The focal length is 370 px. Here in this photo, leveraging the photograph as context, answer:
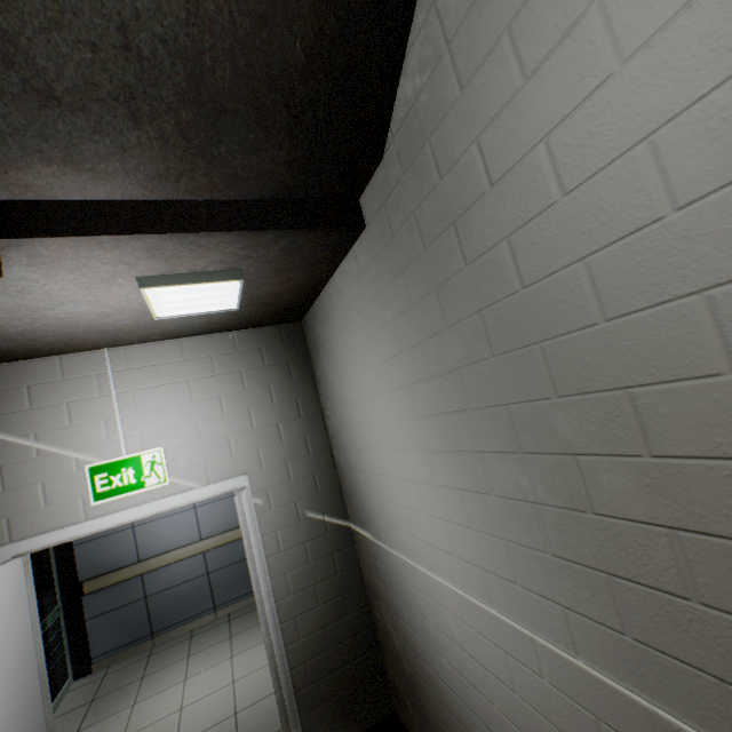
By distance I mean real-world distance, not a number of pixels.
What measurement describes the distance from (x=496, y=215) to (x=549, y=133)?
24 centimetres

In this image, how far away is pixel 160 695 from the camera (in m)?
3.94

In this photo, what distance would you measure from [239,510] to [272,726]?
7.25 ft

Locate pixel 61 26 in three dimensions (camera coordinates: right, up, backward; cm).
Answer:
(-83, 92, -99)

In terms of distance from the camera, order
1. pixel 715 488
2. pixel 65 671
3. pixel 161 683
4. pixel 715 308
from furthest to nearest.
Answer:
pixel 65 671, pixel 161 683, pixel 715 488, pixel 715 308

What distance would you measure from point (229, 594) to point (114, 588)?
1.52 m

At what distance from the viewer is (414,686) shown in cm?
250

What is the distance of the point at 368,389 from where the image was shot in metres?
2.26

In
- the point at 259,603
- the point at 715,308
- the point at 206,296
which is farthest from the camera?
the point at 259,603

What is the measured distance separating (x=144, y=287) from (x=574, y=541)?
6.84ft

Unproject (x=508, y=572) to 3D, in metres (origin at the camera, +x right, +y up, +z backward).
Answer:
(0.54, -0.79, -1.40)

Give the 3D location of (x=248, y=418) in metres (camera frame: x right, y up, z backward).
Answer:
(-0.97, -0.43, -3.02)

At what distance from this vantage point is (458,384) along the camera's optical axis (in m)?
1.46

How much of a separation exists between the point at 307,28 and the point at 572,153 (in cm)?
97

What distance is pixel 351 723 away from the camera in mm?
2859

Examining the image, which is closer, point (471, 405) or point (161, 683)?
point (471, 405)

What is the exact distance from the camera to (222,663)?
4.23 meters

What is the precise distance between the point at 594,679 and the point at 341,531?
2.23 metres

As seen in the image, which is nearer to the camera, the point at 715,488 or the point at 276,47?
the point at 715,488

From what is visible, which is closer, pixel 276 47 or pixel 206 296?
pixel 276 47

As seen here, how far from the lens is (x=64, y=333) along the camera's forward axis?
2268 mm

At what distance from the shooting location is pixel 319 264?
2.22 metres

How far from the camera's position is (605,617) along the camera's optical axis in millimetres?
1049
